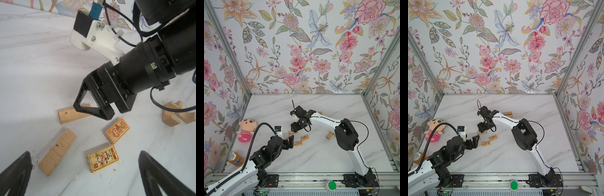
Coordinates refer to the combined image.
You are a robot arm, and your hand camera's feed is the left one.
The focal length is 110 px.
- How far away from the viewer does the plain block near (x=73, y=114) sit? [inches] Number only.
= 9.4
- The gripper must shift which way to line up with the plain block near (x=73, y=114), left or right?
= left
